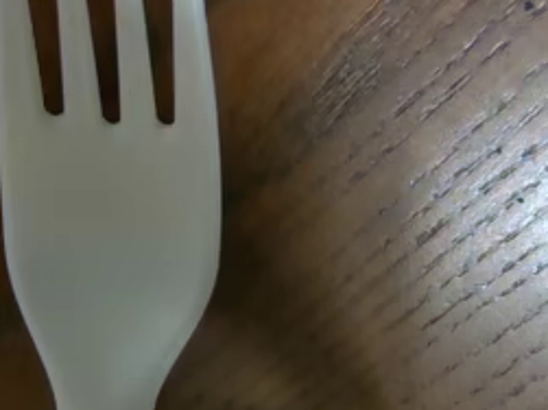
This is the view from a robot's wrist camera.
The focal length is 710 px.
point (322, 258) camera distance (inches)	3.6
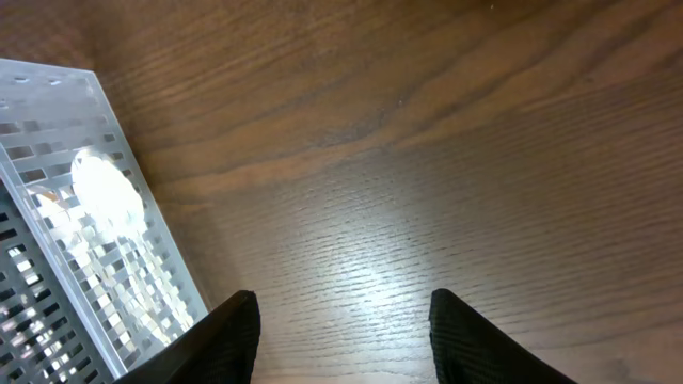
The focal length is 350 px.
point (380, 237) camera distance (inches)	9.5
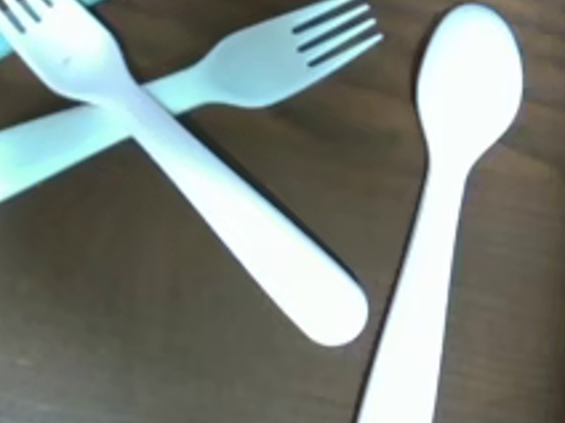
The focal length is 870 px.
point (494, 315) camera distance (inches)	11.3
